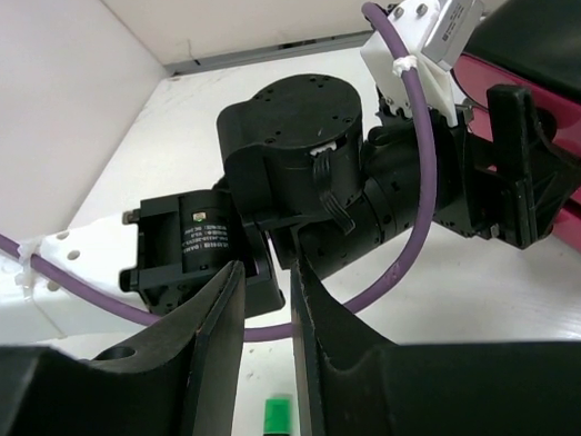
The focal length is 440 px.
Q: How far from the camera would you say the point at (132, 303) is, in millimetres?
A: 239 millimetres.
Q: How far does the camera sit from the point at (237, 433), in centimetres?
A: 44.9 centimetres.
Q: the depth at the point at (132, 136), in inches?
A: 35.5 inches.
